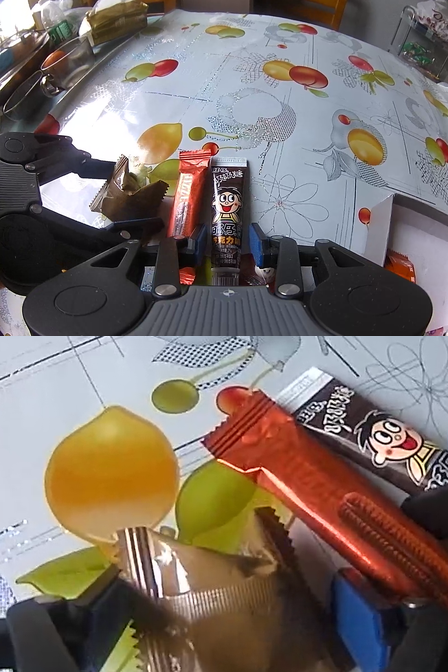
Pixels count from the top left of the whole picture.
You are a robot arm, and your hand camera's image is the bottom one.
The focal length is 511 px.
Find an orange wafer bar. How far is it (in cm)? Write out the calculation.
Pixel: (349, 509)
Endpoints: (327, 543), (373, 485)
Size in the image = √((373 - 327)² + (543 - 485)²) = 74 px
True size ≈ 2.6 cm
Distance = focal length × true size / size in the image = 511 × 2.6 / 74 = 18.0 cm
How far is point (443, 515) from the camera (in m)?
0.16
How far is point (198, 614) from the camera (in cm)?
12.7
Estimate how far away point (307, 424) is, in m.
0.20
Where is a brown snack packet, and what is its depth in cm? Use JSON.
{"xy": [225, 608], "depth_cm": 12.8}
